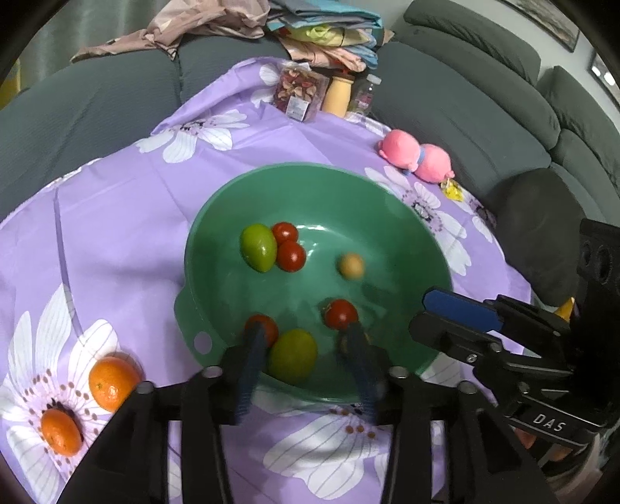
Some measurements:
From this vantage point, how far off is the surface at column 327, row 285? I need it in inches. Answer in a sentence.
The surface at column 327, row 285 sits 9 in from the camera.

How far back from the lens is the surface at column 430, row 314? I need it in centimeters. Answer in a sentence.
The estimated depth of the surface at column 430, row 314 from the camera is 11 cm.

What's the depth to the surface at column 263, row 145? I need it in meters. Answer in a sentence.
Measured from the camera, the surface at column 263, row 145 is 0.35 m away.

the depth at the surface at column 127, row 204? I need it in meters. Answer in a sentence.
Seen from the camera, the surface at column 127, row 204 lies at a depth of 0.23 m.

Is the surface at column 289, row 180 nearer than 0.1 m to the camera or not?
no

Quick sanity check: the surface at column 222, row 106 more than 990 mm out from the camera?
no

